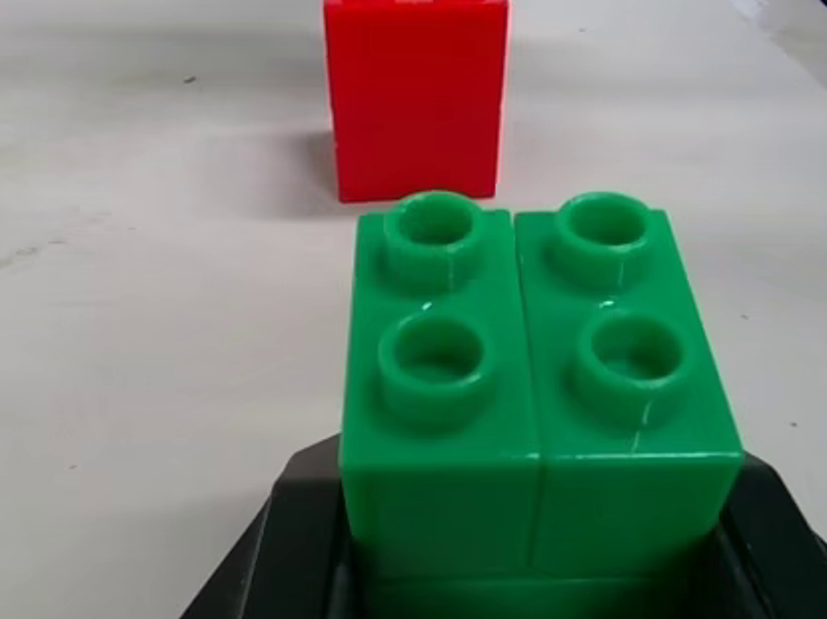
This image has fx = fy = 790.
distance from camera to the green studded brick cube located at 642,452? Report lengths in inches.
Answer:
About 2.5 in.
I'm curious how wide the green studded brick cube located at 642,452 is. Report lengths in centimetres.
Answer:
About 1.6 cm.
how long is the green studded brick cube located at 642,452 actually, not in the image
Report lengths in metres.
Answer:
About 0.038 m.
